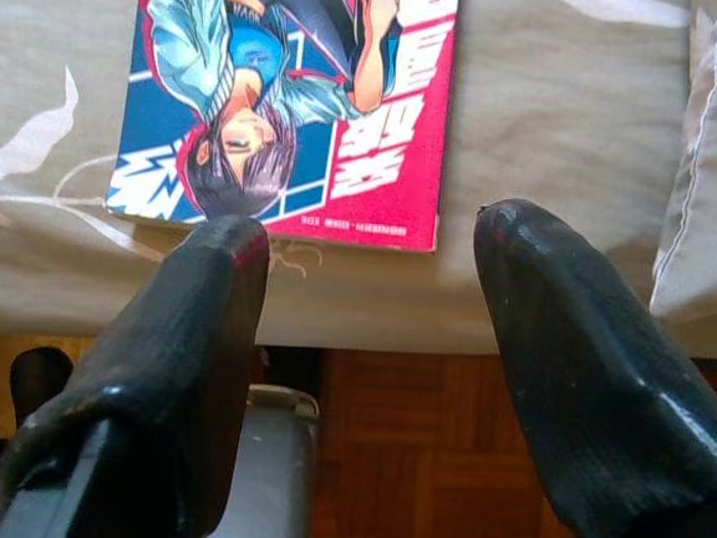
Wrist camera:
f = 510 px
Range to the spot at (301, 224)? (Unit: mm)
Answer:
Roughly 223 millimetres from the viewpoint.
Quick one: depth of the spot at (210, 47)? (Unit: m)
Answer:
Looks like 0.226 metres.
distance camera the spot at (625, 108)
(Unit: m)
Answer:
Depth: 0.224 metres.
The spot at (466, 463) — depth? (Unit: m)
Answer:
I'd say 0.773 metres.
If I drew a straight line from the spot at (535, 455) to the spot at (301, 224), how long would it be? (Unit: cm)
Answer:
roughly 16.4 centimetres
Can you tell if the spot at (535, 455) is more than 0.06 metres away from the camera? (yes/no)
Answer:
yes
